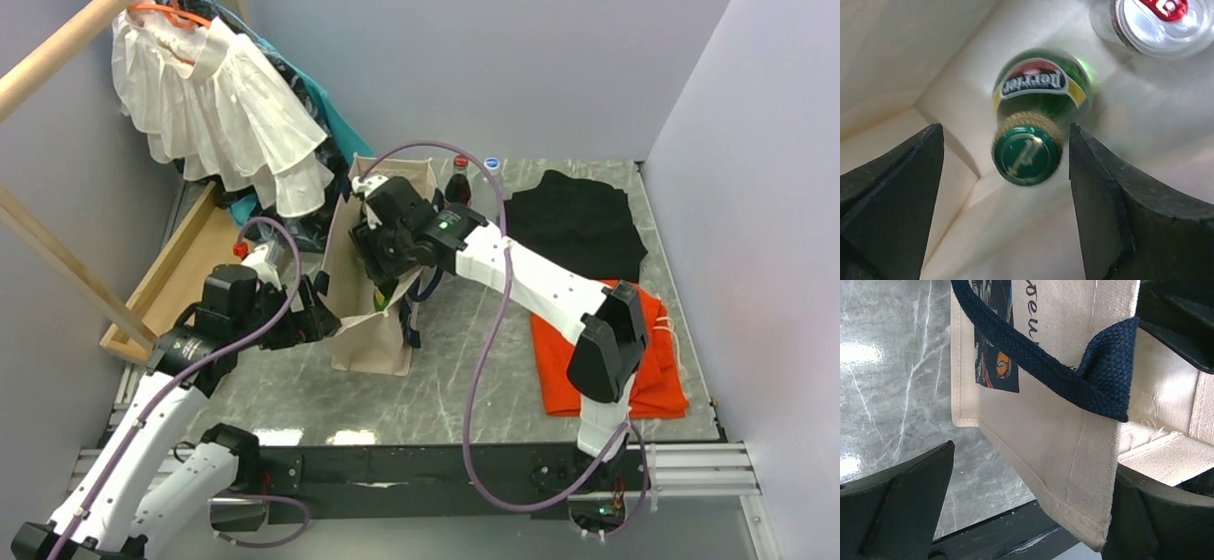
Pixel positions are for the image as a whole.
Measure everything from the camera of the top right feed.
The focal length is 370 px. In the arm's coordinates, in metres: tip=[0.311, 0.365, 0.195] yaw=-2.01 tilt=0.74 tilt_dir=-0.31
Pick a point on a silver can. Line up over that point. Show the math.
Silver can: at (1169, 4)
Going straight down, the gripper lands at: (1004, 133)
Gap right in the image ≈ 0.072 m
Gap up in the image ≈ 0.054 m
Image right, in the arm's axes = (cos(yaw), sin(yaw)) = (cos(-2.01), sin(-2.01)) = (-0.425, -0.905)
Image up, in the arm's axes = (-sin(yaw), cos(yaw)) = (0.905, -0.425)
Move = gap right * image right + gap up * image up = 0.072 * (-0.425, -0.905) + 0.054 * (0.905, -0.425) = (0.018, -0.088) m
Goal = tip + move = (0.311, 0.365) + (0.018, -0.088) = (0.329, 0.277) m
Distance to move = sqrt(0.018^2 + (-0.088)^2) = 0.090 m
Lined up before moving (within 0.02 m)? 0.090 >= 0.02, so no
